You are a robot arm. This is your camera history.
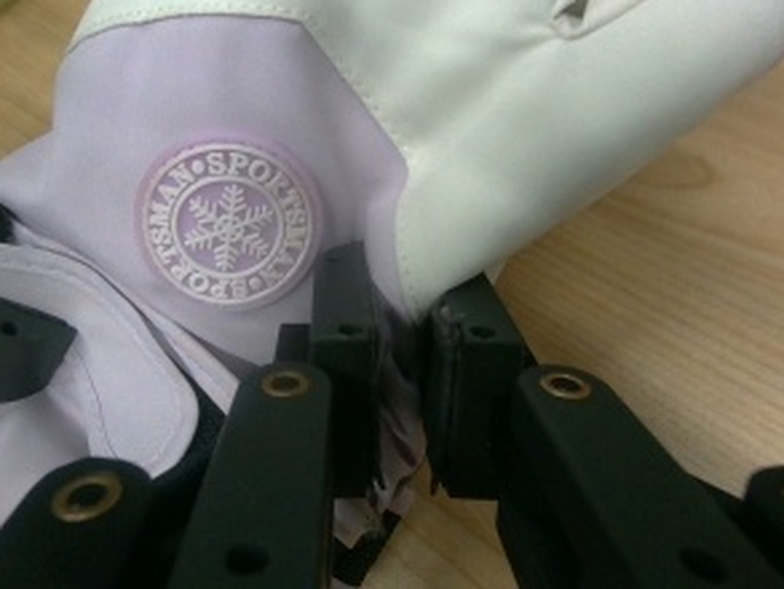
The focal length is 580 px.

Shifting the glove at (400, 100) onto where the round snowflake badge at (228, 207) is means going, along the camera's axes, 1.0 inches left, 0.6 inches down and 0.0 inches back.
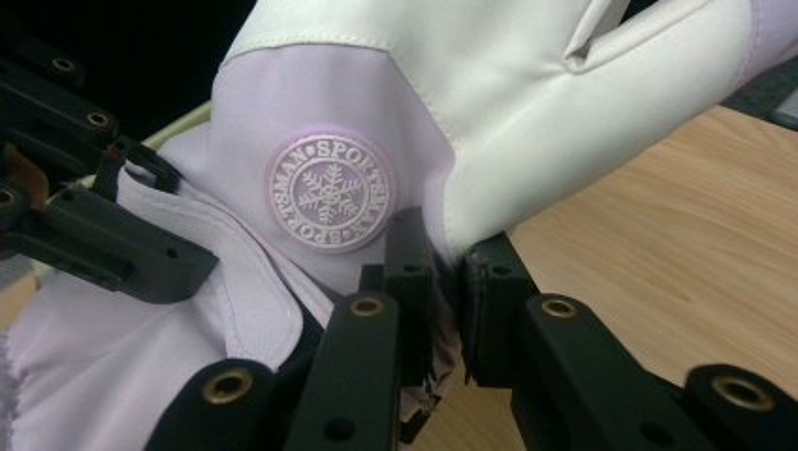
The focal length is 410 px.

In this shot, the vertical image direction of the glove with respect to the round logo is up.
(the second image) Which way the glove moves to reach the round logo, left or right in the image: left.
